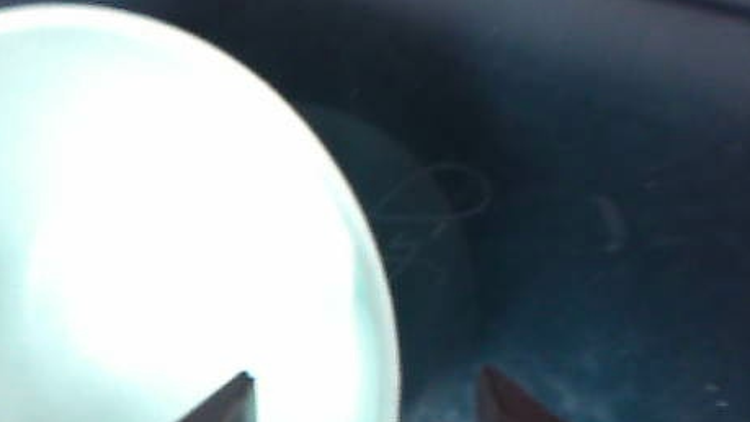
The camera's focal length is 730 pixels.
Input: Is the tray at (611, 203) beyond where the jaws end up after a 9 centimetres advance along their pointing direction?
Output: Nope.
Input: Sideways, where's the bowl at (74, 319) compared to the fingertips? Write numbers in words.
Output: Seven centimetres to the left.
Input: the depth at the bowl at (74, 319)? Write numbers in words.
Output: Eighteen centimetres.
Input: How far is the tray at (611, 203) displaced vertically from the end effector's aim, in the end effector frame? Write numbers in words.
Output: Two centimetres up.
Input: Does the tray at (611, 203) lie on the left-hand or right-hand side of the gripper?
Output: Right.
